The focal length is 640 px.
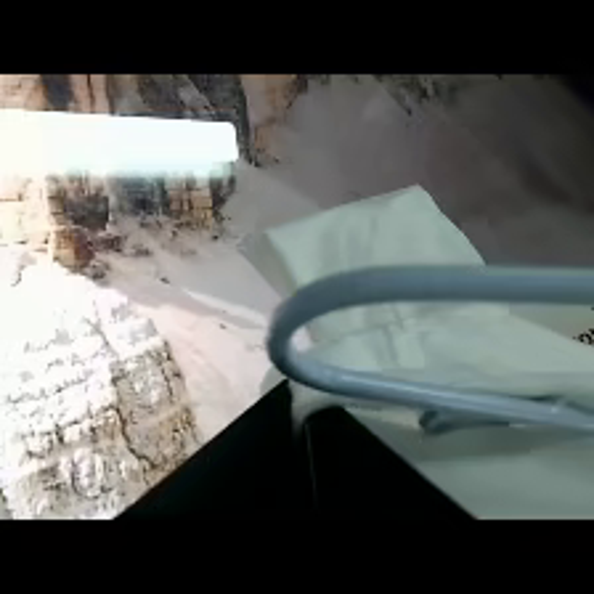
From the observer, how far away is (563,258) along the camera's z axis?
72.5cm

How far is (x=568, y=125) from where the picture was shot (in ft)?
2.479

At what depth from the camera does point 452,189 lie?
654 millimetres

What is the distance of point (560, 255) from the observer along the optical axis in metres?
0.724

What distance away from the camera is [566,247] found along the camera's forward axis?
73.2 cm

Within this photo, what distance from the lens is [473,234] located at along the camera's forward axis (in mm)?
660
